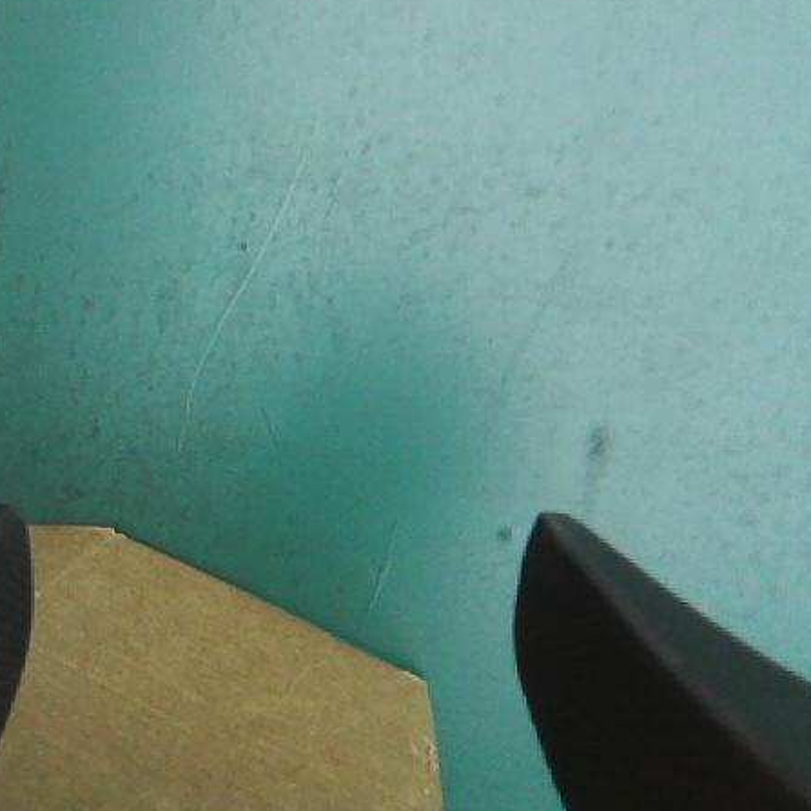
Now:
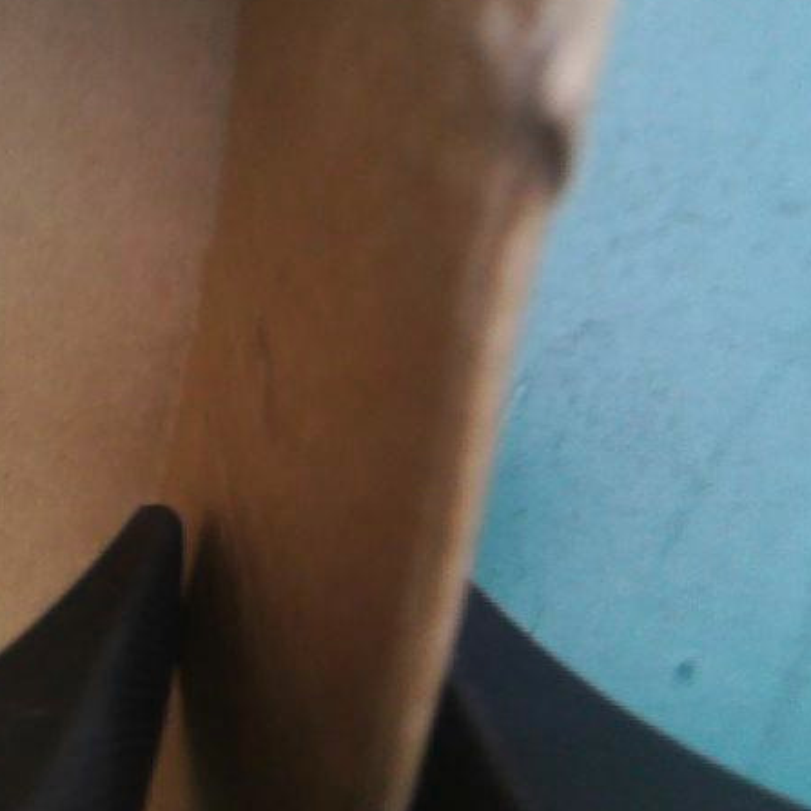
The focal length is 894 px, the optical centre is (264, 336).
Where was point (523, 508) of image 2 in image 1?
[376, 435]
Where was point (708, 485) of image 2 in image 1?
[503, 398]
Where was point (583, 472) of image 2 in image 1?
[415, 403]
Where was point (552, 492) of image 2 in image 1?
[395, 420]
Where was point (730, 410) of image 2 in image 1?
[511, 342]
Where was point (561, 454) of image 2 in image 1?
[398, 392]
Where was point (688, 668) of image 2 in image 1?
[505, 533]
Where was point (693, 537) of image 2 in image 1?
[498, 437]
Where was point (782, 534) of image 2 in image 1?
[560, 425]
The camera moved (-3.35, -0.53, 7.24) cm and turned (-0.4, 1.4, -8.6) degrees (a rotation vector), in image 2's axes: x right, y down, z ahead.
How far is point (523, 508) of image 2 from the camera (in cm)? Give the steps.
Same point in image 1: (376, 435)
Lens distortion: small
Corrected for the turn = (376, 435) rotated by (0.4, -1.4, 8.6) degrees = (338, 442)
Shift in x = 338 - 523 = -185 px
Pixels from centre = 338 - 264 = 74 px
Depth = (focal length × move right - pixels from centre × move ahead) / shift = (894 × (-3.35) - 74 × 7.24) / (-185) = (-2994.9 - 535.76) / (-185) = -3530.66 / (-185) = 19.1 cm
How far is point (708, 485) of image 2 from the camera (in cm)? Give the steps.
Same point in image 1: (503, 398)
Lens distortion: small
Corrected for the turn = (503, 398) rotated by (0.4, -1.4, 8.6) degrees = (468, 425)
Shift in x = 468 - 708 = -240 px
Pixels from centre = 468 - 264 = 204 px
Depth = (focal length × move right - pixels from centre × move ahead) / shift = (894 × (-3.35) - 204 × 7.24) / (-240) = (-2994.9 - 1476.96) / (-240) = -4471.86 / (-240) = 18.6 cm
